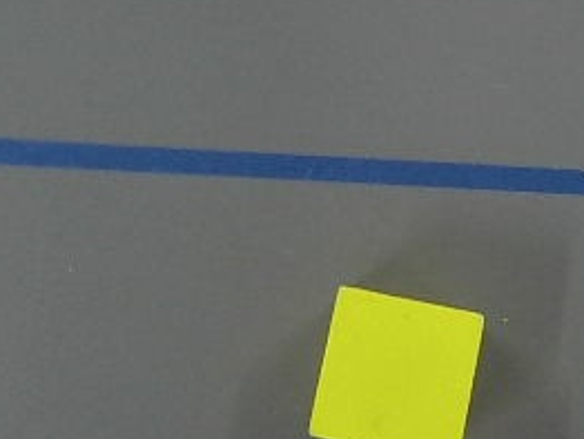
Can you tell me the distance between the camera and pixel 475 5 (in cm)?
41.0

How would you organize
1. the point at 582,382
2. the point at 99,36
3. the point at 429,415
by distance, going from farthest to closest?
1. the point at 99,36
2. the point at 582,382
3. the point at 429,415

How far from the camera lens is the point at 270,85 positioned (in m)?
0.417

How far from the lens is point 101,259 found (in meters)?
0.421

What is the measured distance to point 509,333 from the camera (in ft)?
1.322

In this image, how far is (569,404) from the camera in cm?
39.9

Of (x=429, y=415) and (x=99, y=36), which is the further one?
(x=99, y=36)

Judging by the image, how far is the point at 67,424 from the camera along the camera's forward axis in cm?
41.9

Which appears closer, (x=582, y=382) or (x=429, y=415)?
(x=429, y=415)

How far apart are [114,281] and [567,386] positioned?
0.181 m

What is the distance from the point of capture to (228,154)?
41.7 cm

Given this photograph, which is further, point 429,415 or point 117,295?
point 117,295

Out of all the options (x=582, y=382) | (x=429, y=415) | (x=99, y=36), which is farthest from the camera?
(x=99, y=36)

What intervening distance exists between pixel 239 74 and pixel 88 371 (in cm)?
12.9

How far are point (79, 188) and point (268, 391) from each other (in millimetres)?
109

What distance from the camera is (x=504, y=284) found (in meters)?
0.404

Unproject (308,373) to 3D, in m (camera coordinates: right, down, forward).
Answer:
(0.007, 0.059, 0.411)

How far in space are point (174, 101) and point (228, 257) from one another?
2.59 inches

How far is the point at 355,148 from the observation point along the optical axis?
0.413 meters

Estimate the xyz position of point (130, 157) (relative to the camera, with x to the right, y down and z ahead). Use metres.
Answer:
(-0.063, -0.025, 0.422)

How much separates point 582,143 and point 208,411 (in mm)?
180

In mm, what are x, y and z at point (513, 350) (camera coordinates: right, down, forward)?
(86, 52, 402)

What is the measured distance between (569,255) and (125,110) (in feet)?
0.609
